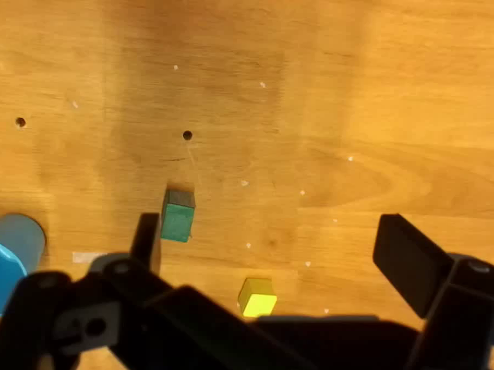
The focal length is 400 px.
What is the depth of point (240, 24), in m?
0.36
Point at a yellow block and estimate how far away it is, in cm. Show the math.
Location: (257, 295)
Opposite edges: (238, 297), (276, 297)
Apparent size = 276 - 238 = 38 px
True size ≈ 4.2 cm
Distance from the camera = focal length × true size / apparent size = 400 × 4.2 / 38 = 44.2 cm
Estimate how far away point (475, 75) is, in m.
0.39
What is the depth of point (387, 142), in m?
0.40
